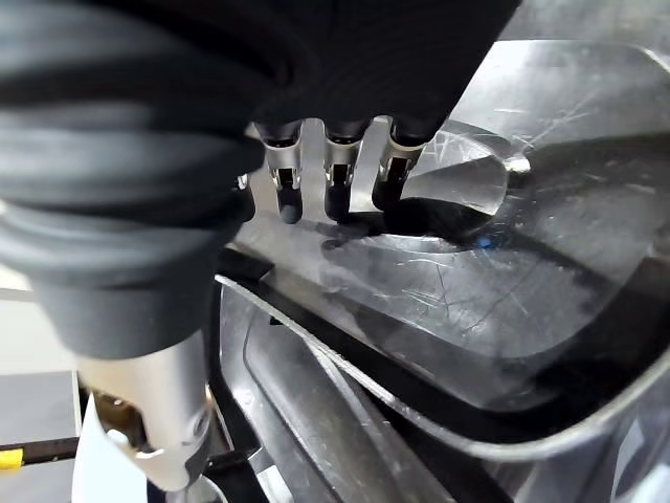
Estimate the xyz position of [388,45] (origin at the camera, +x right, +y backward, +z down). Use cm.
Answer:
(1.4, -6.5, -4.3)

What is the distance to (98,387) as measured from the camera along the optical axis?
7.8cm

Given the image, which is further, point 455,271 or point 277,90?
point 455,271

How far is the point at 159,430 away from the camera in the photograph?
0.286 ft

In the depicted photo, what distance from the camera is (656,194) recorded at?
128 mm

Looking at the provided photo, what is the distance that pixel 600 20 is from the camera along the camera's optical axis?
0.487ft

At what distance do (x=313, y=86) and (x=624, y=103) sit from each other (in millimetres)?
156

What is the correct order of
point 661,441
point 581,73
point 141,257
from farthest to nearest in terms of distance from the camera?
point 581,73, point 661,441, point 141,257

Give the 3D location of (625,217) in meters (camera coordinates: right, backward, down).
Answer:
(0.127, -0.136, -0.021)

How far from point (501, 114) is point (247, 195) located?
15.9cm

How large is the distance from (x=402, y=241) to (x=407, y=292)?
0.029 meters

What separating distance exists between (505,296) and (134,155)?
15.7 centimetres

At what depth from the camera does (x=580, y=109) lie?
0.506ft

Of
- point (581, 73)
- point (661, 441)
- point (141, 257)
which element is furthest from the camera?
point (581, 73)

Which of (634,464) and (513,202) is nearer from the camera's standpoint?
(634,464)

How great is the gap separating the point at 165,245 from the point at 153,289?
10mm

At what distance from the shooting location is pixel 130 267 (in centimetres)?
6.0

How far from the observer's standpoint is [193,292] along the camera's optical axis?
2.86 inches

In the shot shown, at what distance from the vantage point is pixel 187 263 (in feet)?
0.218

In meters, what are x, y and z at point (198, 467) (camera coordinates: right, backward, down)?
(-0.037, -0.103, 0.062)

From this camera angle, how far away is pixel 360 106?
0.085m

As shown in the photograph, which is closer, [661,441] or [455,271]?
[661,441]

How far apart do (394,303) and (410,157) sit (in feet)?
0.263
